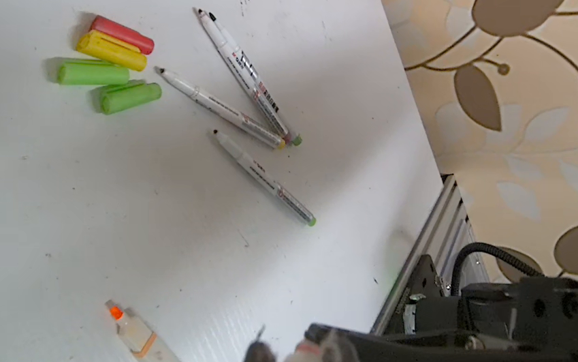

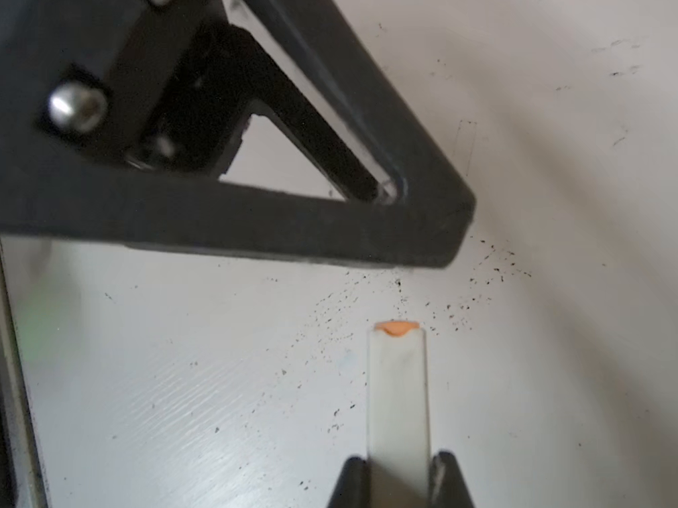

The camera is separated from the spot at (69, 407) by 0.291 meters.
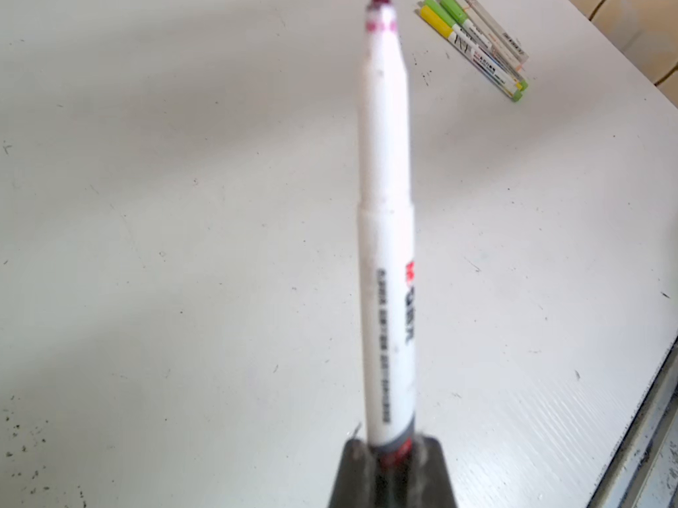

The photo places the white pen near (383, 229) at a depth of 0.083 meters.
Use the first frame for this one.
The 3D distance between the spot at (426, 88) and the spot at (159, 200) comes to 0.563 meters.
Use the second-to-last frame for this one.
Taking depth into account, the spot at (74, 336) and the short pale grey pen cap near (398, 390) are 0.274 meters apart.
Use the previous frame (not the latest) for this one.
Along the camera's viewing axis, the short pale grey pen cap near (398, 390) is 0.098 meters out.
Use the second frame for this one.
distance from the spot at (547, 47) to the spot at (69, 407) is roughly 0.388 meters
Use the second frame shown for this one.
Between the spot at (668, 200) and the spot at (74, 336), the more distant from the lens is the spot at (74, 336).
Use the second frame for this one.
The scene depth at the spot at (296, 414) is 0.257 meters.
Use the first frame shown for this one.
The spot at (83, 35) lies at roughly 0.271 meters from the camera.
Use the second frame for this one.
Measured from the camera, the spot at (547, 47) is 0.317 meters away.
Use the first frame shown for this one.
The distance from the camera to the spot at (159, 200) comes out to 0.300 meters.
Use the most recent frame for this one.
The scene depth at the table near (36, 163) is 0.296 meters.
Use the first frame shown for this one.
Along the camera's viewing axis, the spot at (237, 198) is 0.356 meters out.
